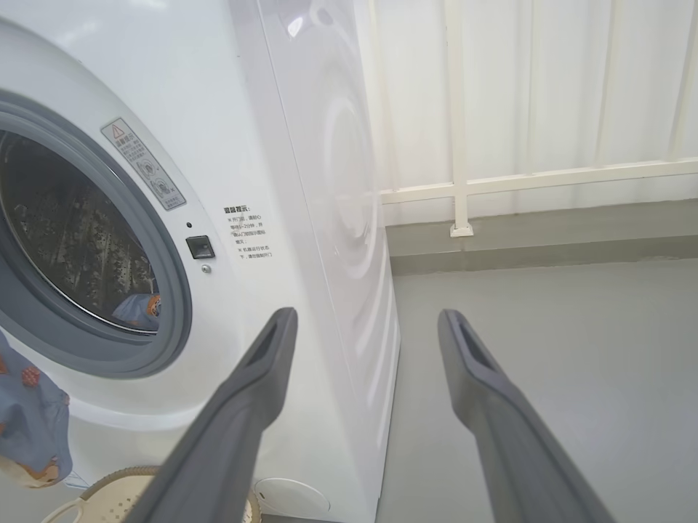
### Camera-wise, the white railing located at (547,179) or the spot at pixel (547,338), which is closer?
Pretty sure it's the spot at pixel (547,338).

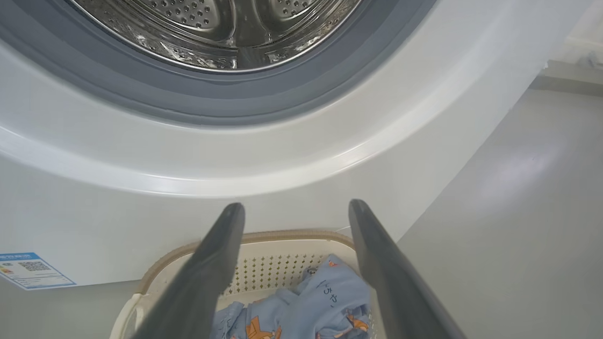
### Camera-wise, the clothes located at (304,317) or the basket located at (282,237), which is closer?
Pretty sure it's the clothes.

